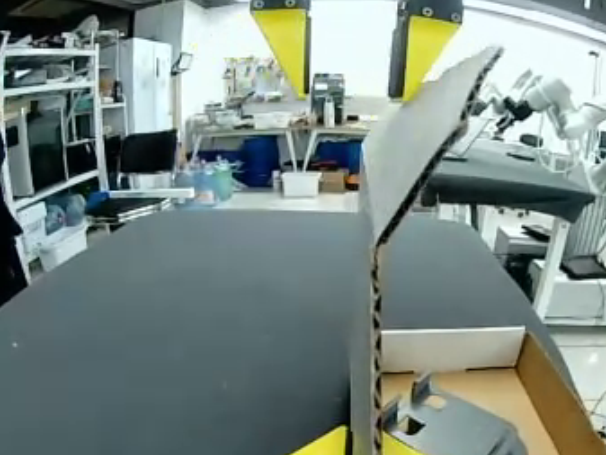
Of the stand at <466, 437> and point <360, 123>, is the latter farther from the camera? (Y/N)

Y

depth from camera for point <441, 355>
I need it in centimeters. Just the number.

26.7

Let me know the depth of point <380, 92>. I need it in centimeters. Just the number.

447.1

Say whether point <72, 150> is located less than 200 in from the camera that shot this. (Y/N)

Y

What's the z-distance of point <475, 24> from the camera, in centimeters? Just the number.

389.4

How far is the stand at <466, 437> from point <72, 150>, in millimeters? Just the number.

3798

